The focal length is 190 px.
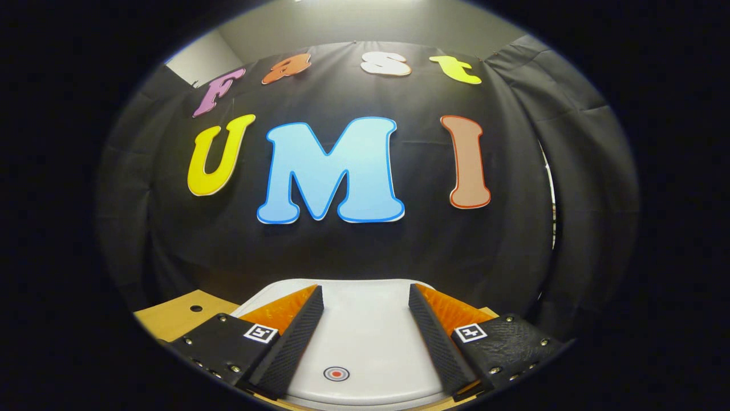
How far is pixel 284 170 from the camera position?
40.1 centimetres

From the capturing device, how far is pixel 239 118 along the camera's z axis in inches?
16.89

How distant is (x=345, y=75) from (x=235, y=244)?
69.5 centimetres

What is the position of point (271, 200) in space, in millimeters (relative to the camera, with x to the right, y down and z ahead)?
(-230, -30, 394)

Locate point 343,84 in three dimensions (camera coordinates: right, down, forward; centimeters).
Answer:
(-7.5, -45.7, 44.3)

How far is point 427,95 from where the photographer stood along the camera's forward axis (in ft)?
1.44

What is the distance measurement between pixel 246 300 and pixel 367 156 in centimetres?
62.0

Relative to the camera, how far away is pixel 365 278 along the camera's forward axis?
0.42 m

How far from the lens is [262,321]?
78 mm

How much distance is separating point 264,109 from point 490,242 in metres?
0.85

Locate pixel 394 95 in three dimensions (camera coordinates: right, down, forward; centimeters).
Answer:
(8.0, -38.9, 43.7)

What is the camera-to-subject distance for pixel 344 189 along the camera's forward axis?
39.7cm

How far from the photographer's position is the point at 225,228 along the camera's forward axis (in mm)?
409

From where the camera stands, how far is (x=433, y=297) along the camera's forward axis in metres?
0.13

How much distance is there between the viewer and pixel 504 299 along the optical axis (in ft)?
1.44

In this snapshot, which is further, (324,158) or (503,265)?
(503,265)

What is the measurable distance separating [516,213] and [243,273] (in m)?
0.86

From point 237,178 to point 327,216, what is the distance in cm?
30.1

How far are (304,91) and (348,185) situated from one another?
0.41 m

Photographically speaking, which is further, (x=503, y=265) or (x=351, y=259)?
(x=503, y=265)

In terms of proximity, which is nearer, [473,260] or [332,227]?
[332,227]
